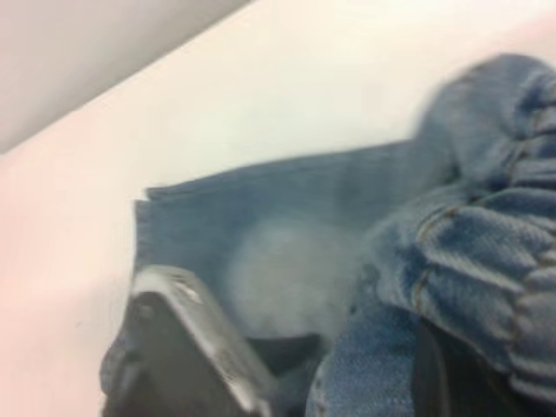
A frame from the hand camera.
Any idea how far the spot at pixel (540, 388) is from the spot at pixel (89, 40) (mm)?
I'd say 591 mm.
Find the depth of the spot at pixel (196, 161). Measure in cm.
It's about 47 cm away.
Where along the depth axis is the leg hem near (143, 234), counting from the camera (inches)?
The leg hem near (143, 234) sits about 19 in away.
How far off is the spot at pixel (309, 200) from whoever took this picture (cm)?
It's 37 cm away.
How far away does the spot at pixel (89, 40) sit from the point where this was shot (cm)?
I'd say 58 cm.
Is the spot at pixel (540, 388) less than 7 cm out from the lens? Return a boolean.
false
